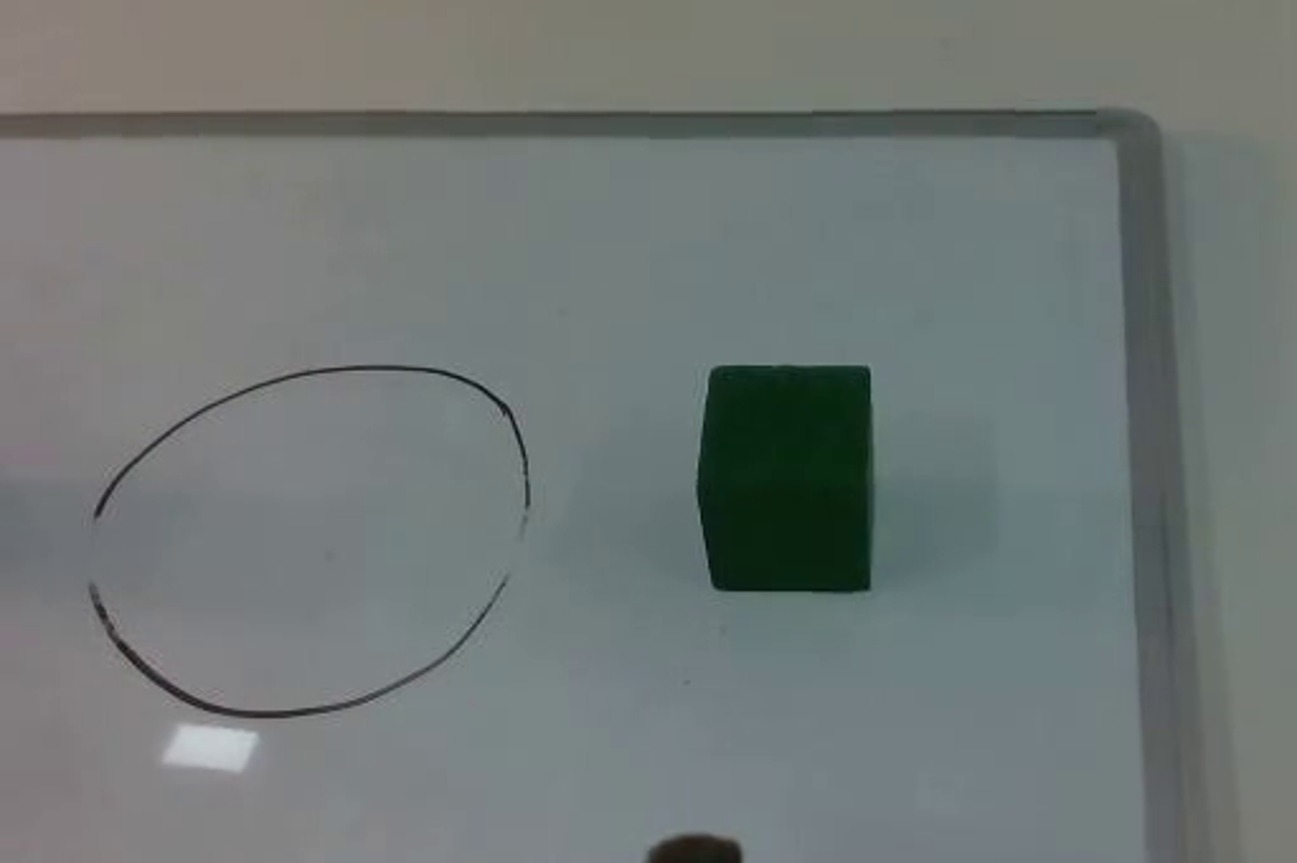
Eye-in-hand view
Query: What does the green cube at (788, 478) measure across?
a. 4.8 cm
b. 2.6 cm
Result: a
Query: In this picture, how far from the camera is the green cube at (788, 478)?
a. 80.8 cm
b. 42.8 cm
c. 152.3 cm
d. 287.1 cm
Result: b
